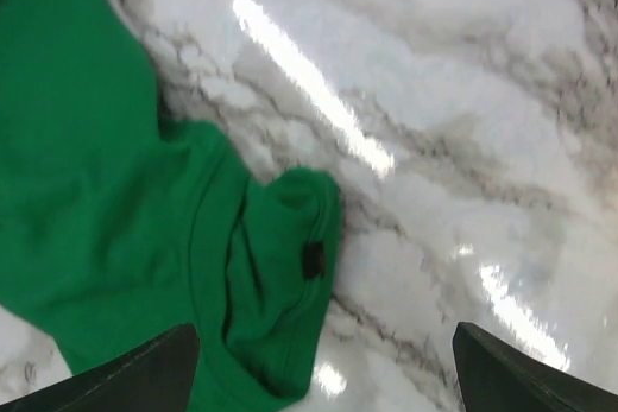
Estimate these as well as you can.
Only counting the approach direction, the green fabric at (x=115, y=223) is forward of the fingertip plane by 93 millimeters.
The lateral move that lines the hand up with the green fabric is 109 millimeters to the left.
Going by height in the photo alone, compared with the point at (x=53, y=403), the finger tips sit higher.
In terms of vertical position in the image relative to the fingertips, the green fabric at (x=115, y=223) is further up.
